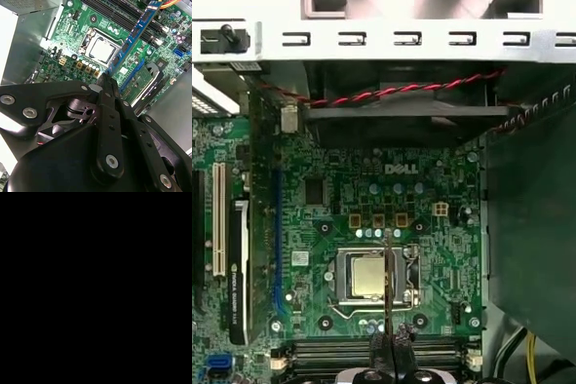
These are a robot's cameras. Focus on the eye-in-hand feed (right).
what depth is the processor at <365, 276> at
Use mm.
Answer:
~300 millimetres.
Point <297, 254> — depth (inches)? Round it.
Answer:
~12 inches.
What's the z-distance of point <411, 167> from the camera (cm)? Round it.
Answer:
~31 centimetres.
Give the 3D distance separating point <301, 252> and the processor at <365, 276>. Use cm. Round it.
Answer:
~5 centimetres.
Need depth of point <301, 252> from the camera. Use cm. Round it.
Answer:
~30 centimetres.
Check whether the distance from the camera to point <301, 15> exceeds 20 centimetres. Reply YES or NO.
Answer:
YES.
